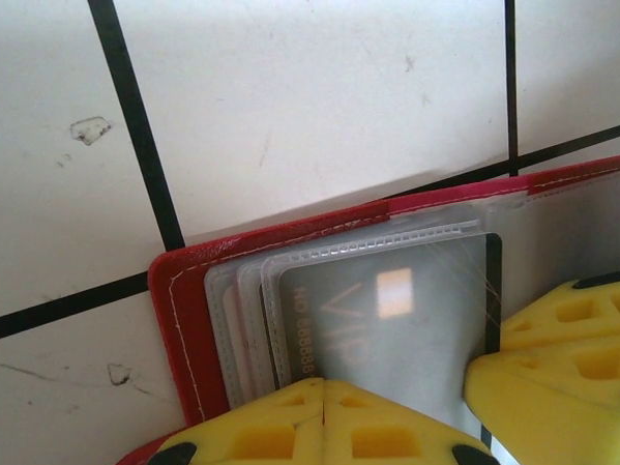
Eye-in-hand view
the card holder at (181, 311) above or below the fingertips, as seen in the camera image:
above
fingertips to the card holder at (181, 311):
left 2.9 centimeters, up 2.4 centimeters and forward 0.0 centimeters
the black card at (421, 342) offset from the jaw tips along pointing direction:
1.3 centimeters
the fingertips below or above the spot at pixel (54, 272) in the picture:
below
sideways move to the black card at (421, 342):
right 2.5 centimeters
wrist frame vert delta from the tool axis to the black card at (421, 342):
up 0.6 centimeters
